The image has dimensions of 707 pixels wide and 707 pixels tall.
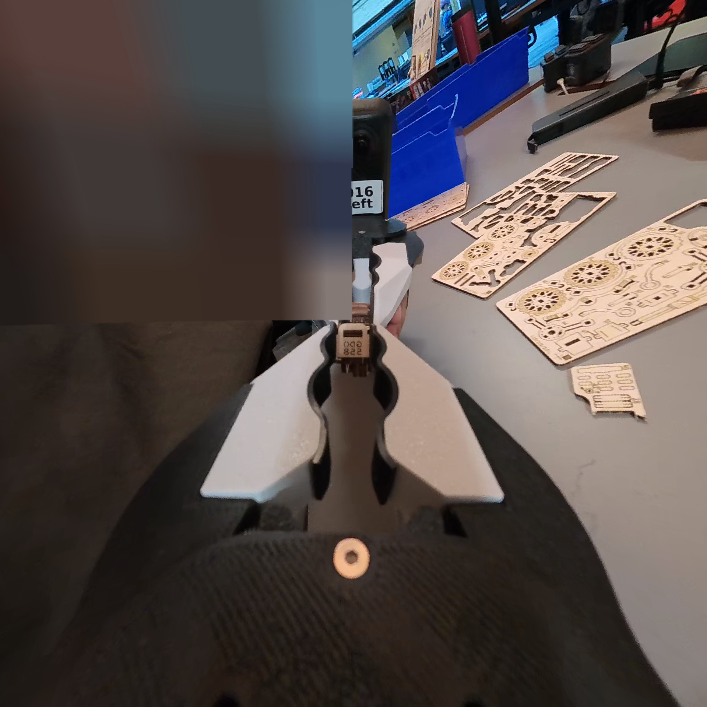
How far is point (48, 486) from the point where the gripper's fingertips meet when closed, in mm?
193

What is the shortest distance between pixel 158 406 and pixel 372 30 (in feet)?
21.473

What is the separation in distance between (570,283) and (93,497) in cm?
36.8

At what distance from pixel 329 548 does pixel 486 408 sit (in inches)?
7.23

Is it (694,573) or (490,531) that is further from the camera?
(694,573)

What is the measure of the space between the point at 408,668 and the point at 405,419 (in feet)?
0.161

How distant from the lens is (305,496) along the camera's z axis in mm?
72

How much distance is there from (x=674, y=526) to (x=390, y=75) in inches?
232.75

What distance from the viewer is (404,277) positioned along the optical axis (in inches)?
7.31

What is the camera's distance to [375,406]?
0.262 metres

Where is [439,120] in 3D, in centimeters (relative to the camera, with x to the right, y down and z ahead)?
(17.8, -47.9, 61.0)

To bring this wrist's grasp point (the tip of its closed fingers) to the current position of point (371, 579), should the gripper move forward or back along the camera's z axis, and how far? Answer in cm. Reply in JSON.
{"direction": "back", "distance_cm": 10.5}

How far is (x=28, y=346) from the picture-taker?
0.183 meters

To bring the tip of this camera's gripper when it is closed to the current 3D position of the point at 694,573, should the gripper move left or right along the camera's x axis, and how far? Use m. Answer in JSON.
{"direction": "right", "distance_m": 0.131}

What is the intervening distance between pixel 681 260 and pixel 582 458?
0.544 feet

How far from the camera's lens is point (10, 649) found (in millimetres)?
135

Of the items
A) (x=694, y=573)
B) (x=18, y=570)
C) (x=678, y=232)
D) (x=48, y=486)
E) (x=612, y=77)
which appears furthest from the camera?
(x=612, y=77)

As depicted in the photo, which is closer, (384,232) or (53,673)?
(53,673)

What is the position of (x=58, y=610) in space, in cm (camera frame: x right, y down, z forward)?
(-14.7, 12.8, 14.8)

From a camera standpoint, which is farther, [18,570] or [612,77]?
[612,77]

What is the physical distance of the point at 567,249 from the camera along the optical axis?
0.274m

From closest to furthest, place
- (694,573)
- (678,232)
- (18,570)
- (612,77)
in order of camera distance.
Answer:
1. (694,573)
2. (18,570)
3. (678,232)
4. (612,77)

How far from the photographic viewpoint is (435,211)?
0.484 m

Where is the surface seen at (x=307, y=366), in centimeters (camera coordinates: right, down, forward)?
(-1.6, 0.4, 10.2)

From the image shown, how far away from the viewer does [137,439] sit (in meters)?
0.210

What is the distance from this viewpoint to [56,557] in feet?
0.511

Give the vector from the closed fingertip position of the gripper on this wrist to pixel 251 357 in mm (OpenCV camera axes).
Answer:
(-98, 18, 132)
